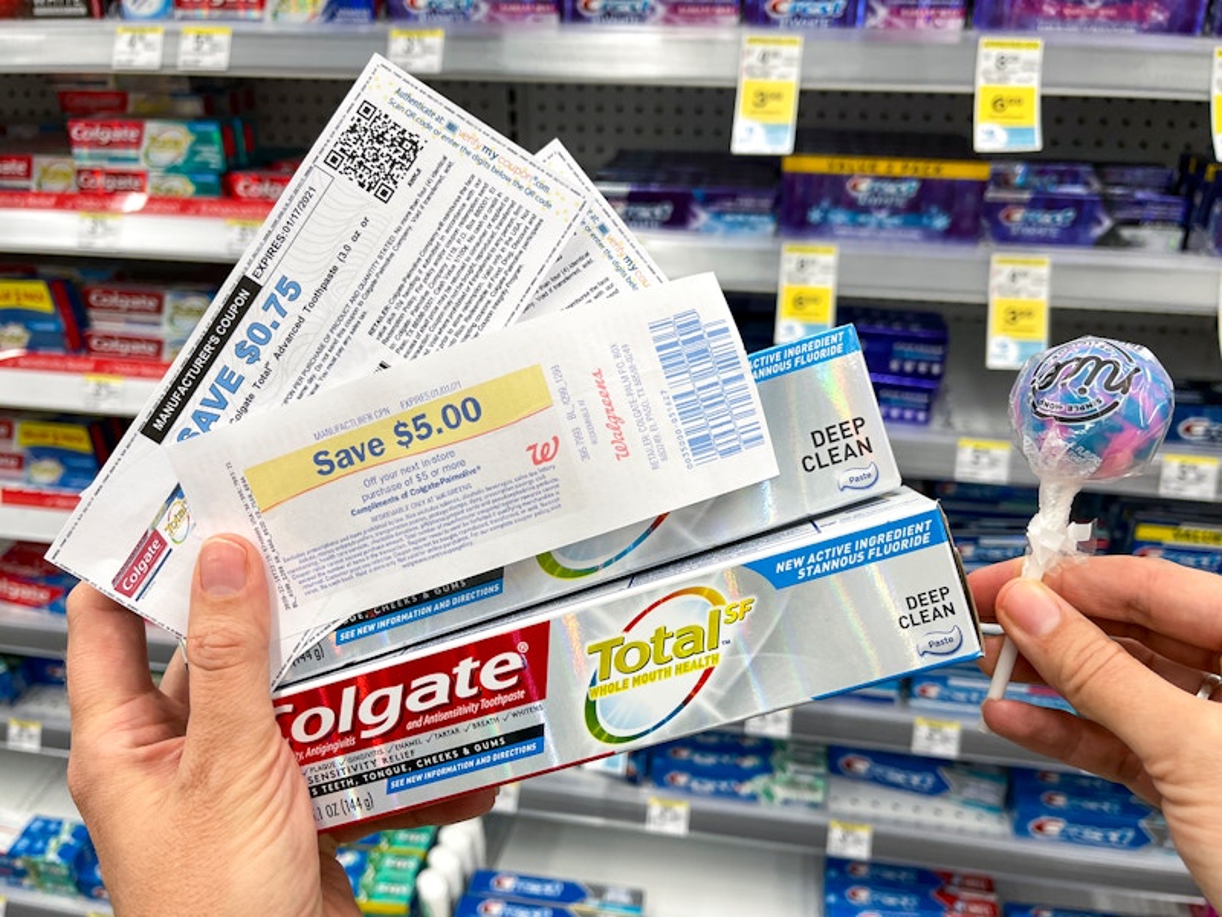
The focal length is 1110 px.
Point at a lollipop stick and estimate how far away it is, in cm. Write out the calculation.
Pixel: (1039, 561)
Edges: (993, 699), (1066, 482)
Span in the image = √((1066 − 993)² + (699 − 482)²) = 229 px
Physical span ≈ 6.7 cm
Distance = focal length × physical span / span in the image = 1110 × 6.7 / 229 = 32.5 cm
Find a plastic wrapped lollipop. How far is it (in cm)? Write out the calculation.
Pixel: (1080, 440)
Edges: (989, 694), (1117, 343)
Span in the image = √((1117 − 989)² + (694 − 343)²) = 374 px
Physical span ≈ 10.4 cm
Distance = focal length × physical span / span in the image = 1110 × 10.4 / 374 = 30.9 cm
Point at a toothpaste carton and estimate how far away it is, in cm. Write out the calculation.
Pixel: (636, 661)
Edges: (300, 758), (960, 569)
Span in the image = √((960 − 300)² + (758 − 569)²) = 687 px
Physical span ≈ 19.0 cm
Distance = focal length × physical span / span in the image = 1110 × 19.0 / 687 = 30.7 cm
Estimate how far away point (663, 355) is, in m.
0.295
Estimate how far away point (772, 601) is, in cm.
30.4
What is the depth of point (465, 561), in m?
0.303
